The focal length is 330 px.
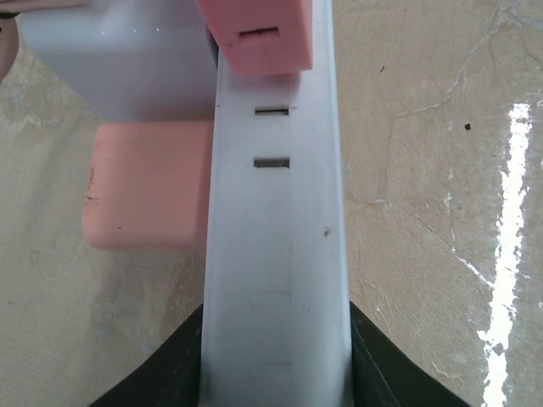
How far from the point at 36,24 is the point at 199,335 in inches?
3.75

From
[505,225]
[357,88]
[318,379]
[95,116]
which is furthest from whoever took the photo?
[95,116]

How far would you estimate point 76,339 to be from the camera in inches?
6.73

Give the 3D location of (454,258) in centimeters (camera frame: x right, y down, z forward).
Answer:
(7.9, 2.3, 14.3)

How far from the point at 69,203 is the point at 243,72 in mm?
160

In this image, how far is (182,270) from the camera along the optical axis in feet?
0.550

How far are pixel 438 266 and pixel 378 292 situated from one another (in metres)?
0.028

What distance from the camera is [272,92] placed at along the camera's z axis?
8.8cm

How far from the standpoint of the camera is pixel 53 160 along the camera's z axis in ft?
0.665

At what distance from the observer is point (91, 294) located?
0.575 ft

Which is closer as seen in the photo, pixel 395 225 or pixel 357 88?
pixel 395 225

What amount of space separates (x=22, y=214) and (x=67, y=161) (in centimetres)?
4.2

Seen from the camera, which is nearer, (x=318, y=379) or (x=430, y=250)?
(x=318, y=379)

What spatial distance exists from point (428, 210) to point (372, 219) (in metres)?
0.025

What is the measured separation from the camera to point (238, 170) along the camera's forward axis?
83 mm

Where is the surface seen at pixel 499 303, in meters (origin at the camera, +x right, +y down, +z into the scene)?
(0.094, 0.041, 0.135)

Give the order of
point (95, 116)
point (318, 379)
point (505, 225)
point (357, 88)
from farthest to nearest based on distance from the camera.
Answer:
point (95, 116), point (357, 88), point (505, 225), point (318, 379)

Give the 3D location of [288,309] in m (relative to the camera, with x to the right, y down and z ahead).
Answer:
(0.003, 0.023, 0.073)

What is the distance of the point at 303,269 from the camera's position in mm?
76

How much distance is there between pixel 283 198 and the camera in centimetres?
8.0

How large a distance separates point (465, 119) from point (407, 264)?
74 mm

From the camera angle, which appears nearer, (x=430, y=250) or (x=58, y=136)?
(x=430, y=250)

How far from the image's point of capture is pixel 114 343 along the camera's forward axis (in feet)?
0.545
